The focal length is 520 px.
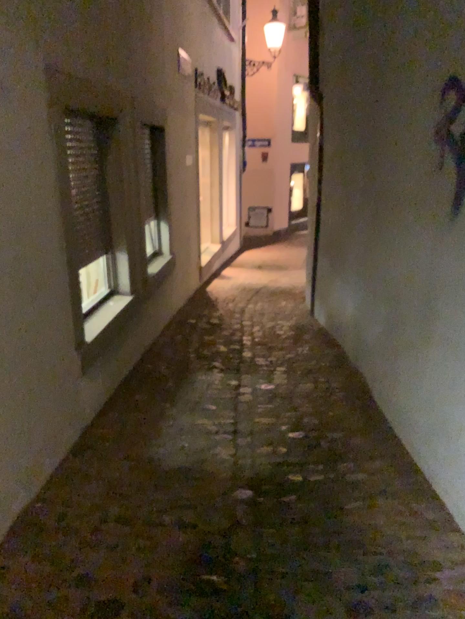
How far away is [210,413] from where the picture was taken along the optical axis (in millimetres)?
2986

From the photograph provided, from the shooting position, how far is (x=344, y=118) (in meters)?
3.97

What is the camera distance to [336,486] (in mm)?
2238

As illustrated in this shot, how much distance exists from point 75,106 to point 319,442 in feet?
6.83

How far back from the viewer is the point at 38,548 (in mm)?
1842

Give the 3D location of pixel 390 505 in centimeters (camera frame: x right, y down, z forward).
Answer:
(64, 82, 209)

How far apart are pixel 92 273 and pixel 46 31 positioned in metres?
1.36

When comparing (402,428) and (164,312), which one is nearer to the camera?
(402,428)

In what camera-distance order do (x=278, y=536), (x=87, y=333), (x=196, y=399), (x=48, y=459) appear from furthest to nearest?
1. (x=196, y=399)
2. (x=87, y=333)
3. (x=48, y=459)
4. (x=278, y=536)

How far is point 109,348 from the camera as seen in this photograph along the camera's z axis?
3.11 m

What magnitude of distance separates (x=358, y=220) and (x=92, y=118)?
190 cm

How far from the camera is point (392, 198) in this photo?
2.92m

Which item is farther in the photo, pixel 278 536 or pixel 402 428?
pixel 402 428

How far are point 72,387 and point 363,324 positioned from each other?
197 centimetres

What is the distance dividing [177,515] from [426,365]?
4.25 feet

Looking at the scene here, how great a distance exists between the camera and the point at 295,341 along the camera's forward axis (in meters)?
4.31

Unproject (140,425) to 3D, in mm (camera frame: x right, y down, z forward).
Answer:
(-493, 667, 2801)

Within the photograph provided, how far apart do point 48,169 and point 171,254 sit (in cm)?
280

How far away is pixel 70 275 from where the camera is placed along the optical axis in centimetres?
250

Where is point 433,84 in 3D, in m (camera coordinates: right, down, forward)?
(0.90, -0.97, 2.30)

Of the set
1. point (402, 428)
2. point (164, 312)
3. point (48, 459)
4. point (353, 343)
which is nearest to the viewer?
point (48, 459)

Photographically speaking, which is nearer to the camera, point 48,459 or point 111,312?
point 48,459

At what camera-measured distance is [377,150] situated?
3.16 meters
